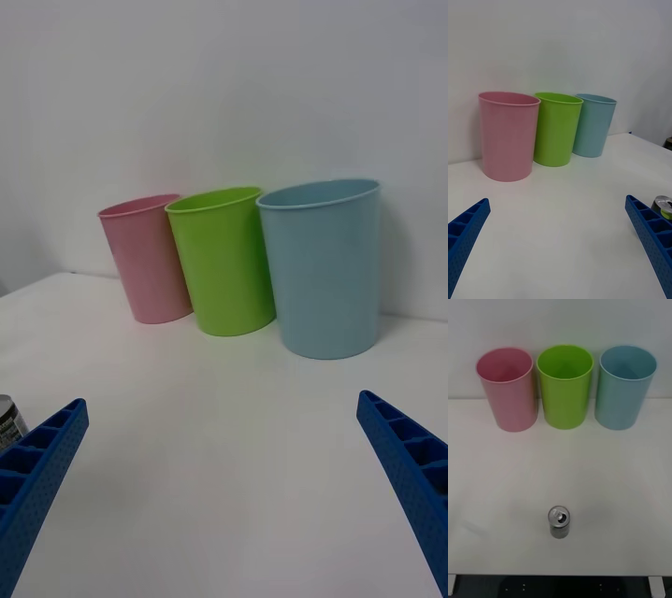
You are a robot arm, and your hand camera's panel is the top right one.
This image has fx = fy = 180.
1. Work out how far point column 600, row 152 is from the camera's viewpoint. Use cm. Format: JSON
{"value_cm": 72.2}
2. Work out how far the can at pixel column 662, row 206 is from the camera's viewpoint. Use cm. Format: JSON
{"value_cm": 33.5}
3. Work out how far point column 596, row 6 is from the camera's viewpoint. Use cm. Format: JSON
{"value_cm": 59.8}
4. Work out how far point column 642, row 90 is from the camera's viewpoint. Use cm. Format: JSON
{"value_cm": 96.9}
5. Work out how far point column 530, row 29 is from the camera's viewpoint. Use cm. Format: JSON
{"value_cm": 51.2}
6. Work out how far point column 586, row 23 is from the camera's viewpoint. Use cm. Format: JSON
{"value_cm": 60.7}
